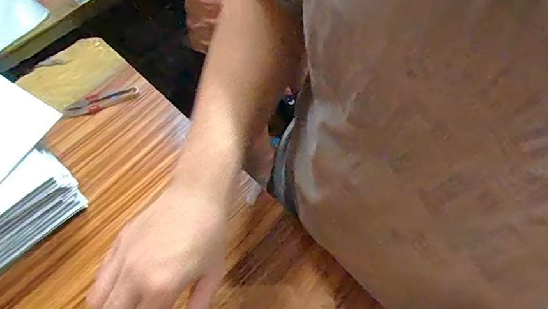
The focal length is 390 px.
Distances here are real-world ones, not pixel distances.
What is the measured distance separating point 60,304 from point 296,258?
27.2 cm

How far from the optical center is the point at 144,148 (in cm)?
52.9

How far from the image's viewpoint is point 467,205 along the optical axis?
0.220 m

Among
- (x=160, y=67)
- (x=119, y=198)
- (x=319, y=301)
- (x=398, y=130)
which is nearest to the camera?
(x=398, y=130)

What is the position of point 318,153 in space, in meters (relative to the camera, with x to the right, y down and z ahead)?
(0.036, -0.001, 0.321)

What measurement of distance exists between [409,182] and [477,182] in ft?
0.164

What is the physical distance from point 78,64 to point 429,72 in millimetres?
529

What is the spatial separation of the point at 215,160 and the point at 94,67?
0.338 meters

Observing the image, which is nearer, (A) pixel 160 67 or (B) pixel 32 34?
(B) pixel 32 34

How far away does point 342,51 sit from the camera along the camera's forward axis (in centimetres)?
25.3

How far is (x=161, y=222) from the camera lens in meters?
0.328

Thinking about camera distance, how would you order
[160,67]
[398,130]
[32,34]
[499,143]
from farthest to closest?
[160,67]
[32,34]
[398,130]
[499,143]

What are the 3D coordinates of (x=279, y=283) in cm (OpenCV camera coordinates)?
(0.6, 14.8, 45.1)

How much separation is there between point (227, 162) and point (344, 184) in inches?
4.15

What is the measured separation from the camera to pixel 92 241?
47.2 cm

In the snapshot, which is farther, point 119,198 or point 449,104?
point 119,198

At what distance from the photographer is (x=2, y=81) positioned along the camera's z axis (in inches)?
18.65

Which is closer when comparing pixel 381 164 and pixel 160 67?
pixel 381 164

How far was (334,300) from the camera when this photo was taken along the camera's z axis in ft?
1.446

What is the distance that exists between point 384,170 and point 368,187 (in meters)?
0.025

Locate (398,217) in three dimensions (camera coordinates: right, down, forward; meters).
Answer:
(0.088, 0.045, 0.277)

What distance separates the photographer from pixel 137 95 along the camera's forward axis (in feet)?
1.835

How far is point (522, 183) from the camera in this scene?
0.183 metres
